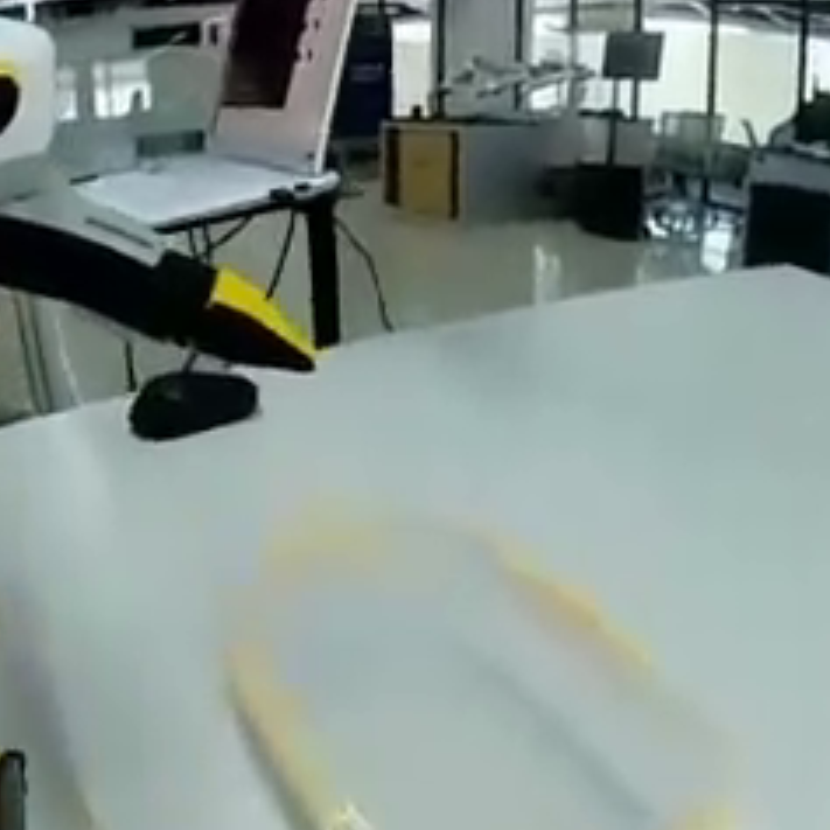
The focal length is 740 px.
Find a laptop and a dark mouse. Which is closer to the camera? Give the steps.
Laptop: at (246, 110), depth ≈ 79.1 cm
Dark mouse: at (187, 404), depth ≈ 52.6 cm
Depths: 52.6 < 79.1
Closer: dark mouse
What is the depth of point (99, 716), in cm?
27.7
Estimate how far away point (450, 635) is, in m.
0.334
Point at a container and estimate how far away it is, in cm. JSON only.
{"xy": [471, 723], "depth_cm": 28.5}
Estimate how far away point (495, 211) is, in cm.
521.3
